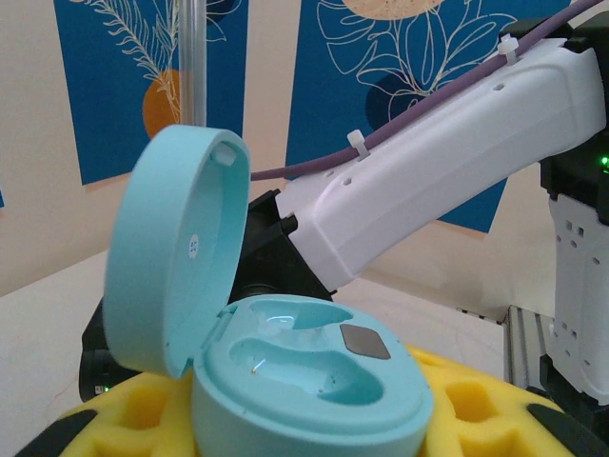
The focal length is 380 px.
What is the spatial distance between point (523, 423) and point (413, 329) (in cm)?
56.3

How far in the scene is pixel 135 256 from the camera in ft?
0.202

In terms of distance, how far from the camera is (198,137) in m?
0.072

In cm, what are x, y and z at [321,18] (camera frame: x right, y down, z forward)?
(2.9, -37.5, 66.6)

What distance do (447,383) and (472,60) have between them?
63.7cm

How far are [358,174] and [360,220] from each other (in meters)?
0.025

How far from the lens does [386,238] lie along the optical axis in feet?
0.685

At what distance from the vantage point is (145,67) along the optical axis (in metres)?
0.705

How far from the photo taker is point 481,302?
71.4 centimetres

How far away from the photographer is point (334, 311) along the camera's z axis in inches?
3.96

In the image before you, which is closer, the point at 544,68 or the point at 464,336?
the point at 544,68

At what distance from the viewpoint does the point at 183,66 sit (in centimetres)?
78.6

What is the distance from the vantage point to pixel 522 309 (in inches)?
26.76

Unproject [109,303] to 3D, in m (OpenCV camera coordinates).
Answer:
(-0.033, 0.013, 0.062)

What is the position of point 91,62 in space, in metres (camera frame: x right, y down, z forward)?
(-0.350, -0.271, 0.607)

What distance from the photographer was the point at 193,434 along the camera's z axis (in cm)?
6.6

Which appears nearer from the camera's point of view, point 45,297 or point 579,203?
point 579,203

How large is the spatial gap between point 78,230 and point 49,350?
0.258 m

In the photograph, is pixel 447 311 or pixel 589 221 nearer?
pixel 589 221

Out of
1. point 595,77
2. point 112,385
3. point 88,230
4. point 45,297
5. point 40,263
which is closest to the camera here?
point 595,77

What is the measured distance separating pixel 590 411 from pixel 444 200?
0.909ft

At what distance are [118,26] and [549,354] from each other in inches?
30.68

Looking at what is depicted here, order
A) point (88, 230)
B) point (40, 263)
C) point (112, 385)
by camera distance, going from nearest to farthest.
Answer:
1. point (112, 385)
2. point (40, 263)
3. point (88, 230)
